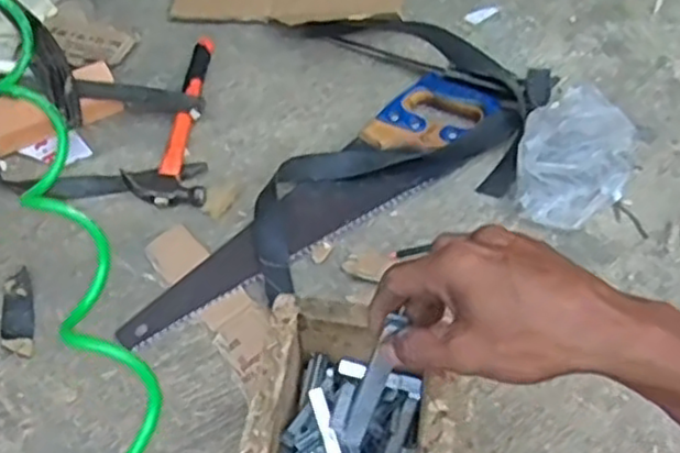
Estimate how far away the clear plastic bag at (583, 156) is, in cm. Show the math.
Edge pixels: (575, 86), (575, 229)
True size ≈ 15.2 cm
Size in the image = 229 − 86 = 143 px
Focal length ≈ 770 px
Distance from the camera = focal length × true size / size in the image = 770 × 15.2 / 143 = 81.8 cm
